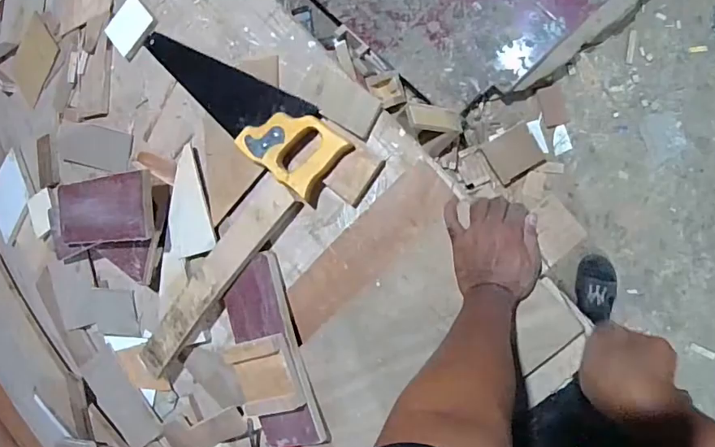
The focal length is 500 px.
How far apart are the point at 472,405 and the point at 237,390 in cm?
50.3

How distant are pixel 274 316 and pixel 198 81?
0.36 metres

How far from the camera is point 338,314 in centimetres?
67.6

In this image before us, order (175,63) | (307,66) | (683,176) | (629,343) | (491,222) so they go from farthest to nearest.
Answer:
(683,176)
(175,63)
(307,66)
(491,222)
(629,343)

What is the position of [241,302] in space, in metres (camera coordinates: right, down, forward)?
(-0.170, 0.108, 0.702)

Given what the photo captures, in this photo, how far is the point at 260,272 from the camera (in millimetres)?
688

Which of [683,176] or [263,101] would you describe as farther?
[683,176]

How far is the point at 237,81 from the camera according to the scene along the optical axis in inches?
27.36

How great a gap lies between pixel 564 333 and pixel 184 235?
1.830 feet

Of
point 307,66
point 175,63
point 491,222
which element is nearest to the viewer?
point 491,222

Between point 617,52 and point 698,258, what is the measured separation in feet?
2.04

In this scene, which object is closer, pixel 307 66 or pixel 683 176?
pixel 307 66

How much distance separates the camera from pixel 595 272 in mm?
1230

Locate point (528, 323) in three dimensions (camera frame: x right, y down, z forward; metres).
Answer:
(0.210, 0.125, 0.589)

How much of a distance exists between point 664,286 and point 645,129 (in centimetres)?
45.4

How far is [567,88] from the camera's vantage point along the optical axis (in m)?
1.19

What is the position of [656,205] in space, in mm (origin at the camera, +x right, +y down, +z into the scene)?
(792, -58, 1168)

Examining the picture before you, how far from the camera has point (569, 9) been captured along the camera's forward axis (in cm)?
106.0

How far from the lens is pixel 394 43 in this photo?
1.22m

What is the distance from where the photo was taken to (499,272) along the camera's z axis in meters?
0.55

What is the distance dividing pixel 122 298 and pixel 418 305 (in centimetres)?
54.2

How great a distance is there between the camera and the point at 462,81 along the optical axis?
117.9 centimetres
